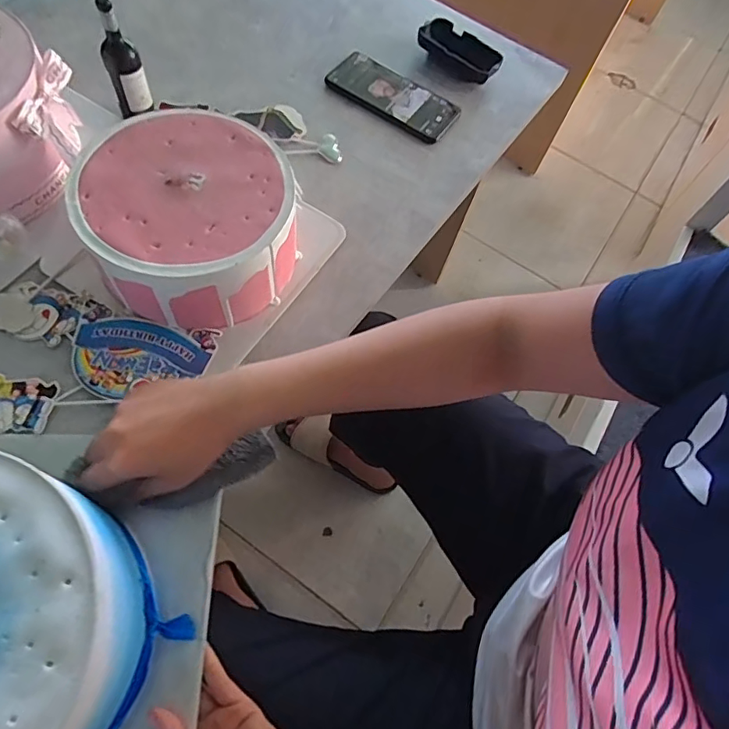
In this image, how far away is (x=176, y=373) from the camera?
0.430 m

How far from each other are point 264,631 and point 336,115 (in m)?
0.535

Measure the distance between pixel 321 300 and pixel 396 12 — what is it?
18.63 inches

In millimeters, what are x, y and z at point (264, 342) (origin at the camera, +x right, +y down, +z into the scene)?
(-92, -20, 464)

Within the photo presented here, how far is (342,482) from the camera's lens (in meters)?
0.888

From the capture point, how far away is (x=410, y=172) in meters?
0.570

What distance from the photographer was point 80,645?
0.829ft

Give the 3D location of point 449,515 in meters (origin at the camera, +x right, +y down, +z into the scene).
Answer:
(0.088, 0.156, 0.525)

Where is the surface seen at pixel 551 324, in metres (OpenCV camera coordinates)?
(0.126, -0.027, 0.343)

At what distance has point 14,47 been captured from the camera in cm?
42.9

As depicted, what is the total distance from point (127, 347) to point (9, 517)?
0.183 m

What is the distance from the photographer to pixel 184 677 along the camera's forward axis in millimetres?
334

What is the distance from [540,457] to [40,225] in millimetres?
513

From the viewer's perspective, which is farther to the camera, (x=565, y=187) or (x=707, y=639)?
(x=565, y=187)

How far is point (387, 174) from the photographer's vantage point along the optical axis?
1.865ft

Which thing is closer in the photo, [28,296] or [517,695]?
[517,695]

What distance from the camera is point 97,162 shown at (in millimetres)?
410

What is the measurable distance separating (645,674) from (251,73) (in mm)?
663

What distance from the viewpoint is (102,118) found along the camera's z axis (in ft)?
1.783

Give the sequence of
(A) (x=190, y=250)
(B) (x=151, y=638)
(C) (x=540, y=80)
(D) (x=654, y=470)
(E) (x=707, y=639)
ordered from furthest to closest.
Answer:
(C) (x=540, y=80) > (A) (x=190, y=250) > (B) (x=151, y=638) > (D) (x=654, y=470) > (E) (x=707, y=639)

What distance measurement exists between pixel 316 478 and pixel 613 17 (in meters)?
1.120

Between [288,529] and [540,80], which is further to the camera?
[288,529]

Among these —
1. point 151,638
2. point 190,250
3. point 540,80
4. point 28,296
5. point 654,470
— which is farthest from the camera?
point 540,80
